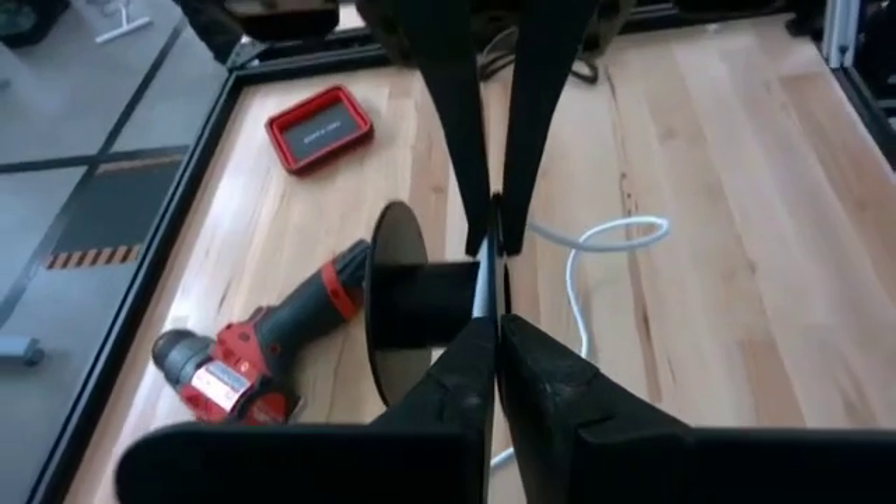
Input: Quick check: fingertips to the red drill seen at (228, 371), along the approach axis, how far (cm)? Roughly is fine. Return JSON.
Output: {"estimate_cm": 21}
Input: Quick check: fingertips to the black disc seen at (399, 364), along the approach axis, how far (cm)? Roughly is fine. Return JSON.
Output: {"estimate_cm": 2}
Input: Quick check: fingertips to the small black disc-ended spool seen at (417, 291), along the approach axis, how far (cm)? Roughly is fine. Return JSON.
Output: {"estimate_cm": 3}
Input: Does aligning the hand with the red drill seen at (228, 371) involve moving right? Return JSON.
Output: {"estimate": false}
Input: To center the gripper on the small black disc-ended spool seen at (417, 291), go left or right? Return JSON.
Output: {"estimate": "left"}
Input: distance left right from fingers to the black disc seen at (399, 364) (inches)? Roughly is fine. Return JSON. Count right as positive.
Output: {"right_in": -1}
